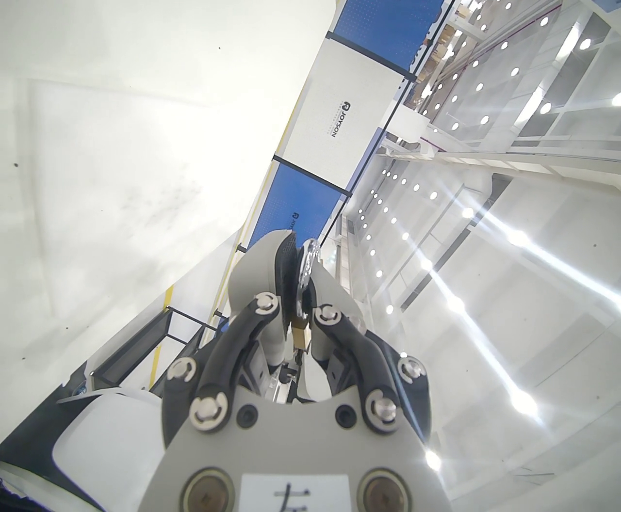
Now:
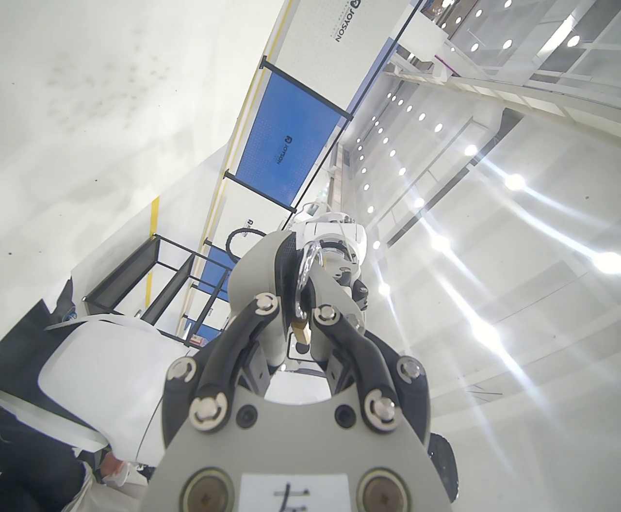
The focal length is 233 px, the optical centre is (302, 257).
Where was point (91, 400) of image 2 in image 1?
[99, 476]
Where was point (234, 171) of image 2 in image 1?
[245, 245]
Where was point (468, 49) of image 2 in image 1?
[450, 128]
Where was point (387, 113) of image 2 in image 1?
[384, 186]
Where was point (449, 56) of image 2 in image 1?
[433, 136]
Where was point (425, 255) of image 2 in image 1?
[442, 318]
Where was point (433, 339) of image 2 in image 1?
[467, 414]
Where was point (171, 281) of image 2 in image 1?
[179, 355]
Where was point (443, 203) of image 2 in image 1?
[452, 264]
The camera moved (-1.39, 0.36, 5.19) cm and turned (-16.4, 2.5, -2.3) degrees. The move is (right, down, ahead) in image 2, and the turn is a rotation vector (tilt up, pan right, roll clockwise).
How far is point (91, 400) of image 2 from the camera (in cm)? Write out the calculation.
Match in image 1: (99, 476)
Lens distortion: too large to triangulate
Depth ≈ 35.7 cm
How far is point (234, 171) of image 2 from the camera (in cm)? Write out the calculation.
Match in image 1: (245, 245)
Lens distortion: small
Corrected for the turn = (245, 245) rotated by (16.4, -2.5, 2.3) degrees = (232, 172)
Shift in x = 232 - 234 = -2 px, too small to triangulate
Depth ≈ 370.5 cm
